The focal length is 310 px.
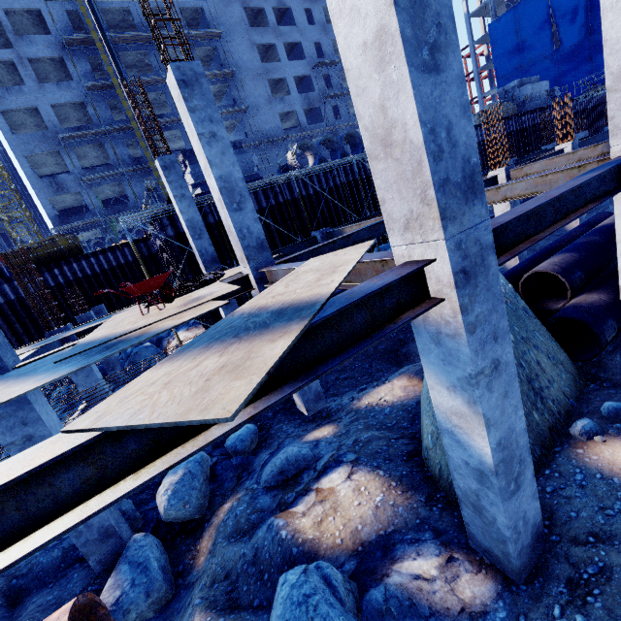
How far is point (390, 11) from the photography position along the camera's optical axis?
6.80ft

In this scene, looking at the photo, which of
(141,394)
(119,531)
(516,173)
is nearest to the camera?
(141,394)

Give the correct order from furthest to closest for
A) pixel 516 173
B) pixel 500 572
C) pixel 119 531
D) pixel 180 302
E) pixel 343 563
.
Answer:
1. pixel 516 173
2. pixel 119 531
3. pixel 180 302
4. pixel 343 563
5. pixel 500 572

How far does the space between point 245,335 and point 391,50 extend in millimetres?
2255

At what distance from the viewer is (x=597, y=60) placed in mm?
40156

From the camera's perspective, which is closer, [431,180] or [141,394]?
[141,394]

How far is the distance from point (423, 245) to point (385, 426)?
5.54 meters

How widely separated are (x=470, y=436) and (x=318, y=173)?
17556mm

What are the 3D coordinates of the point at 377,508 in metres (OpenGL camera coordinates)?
(1.06, -3.12, -4.88)

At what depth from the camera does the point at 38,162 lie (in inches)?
1292

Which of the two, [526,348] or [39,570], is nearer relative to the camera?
[526,348]

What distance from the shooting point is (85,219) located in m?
29.5

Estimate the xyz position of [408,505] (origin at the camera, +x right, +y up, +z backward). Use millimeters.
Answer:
(1531, -3054, -4875)

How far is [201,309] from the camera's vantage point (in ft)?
13.6

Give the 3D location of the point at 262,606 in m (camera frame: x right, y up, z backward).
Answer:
(-0.66, -4.08, -4.27)

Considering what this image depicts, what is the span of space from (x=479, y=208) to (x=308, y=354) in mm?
1905

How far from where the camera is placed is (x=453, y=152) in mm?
2412

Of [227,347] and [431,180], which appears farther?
[431,180]

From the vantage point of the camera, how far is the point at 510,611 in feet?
11.0

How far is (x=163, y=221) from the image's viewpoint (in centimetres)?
1438

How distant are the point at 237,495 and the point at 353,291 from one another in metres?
6.14

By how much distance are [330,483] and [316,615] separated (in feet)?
8.02

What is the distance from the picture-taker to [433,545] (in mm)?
4129
